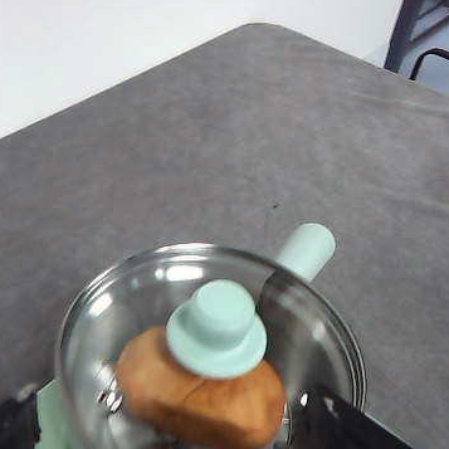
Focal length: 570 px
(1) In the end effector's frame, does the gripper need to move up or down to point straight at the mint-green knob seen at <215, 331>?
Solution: Down.
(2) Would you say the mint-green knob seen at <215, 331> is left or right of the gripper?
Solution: Right.
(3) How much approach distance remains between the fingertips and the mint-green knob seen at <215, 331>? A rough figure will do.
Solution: 13 cm.
